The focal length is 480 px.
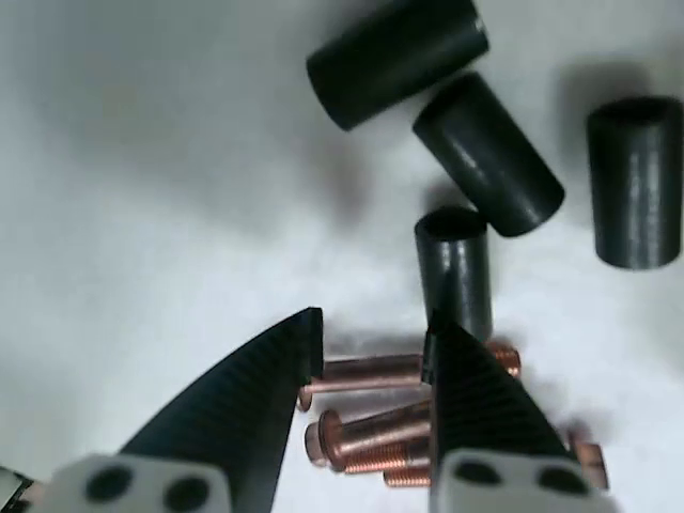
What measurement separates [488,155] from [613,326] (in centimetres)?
6.9

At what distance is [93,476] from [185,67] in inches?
3.49

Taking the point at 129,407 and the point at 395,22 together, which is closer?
the point at 395,22

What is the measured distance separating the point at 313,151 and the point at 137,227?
0.061m

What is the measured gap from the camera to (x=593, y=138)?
0.105m

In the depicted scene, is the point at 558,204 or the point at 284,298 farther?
the point at 284,298

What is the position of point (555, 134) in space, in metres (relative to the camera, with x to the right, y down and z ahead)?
(0.047, -0.028, 0.111)

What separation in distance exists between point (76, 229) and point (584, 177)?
14.3 cm

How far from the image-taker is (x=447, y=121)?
0.101 m

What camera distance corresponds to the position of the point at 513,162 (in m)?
0.104

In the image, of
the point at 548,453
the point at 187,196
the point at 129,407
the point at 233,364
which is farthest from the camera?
the point at 129,407

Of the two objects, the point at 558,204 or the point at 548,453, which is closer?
the point at 548,453

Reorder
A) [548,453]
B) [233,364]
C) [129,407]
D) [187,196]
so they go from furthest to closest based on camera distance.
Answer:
[129,407]
[187,196]
[233,364]
[548,453]

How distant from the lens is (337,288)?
0.462ft

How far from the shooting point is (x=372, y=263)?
13.5 centimetres

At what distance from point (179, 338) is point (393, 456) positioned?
0.276 ft

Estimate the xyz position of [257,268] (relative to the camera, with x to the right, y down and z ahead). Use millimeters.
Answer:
(-28, 4, 142)

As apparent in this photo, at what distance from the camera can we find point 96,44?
11.5 cm

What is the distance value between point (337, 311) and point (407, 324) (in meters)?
0.022

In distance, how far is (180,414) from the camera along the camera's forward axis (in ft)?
0.301

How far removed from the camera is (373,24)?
0.096 meters

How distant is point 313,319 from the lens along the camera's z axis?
0.128m

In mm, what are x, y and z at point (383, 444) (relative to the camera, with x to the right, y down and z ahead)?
(11, 64, 166)
